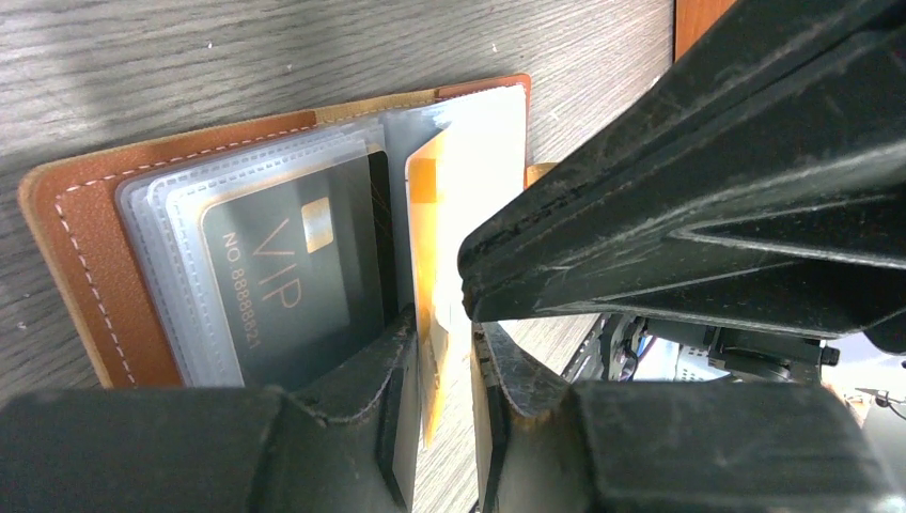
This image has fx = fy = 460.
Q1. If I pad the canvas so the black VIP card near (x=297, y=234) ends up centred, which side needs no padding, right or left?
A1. right

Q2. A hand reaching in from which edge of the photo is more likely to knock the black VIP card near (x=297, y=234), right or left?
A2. left

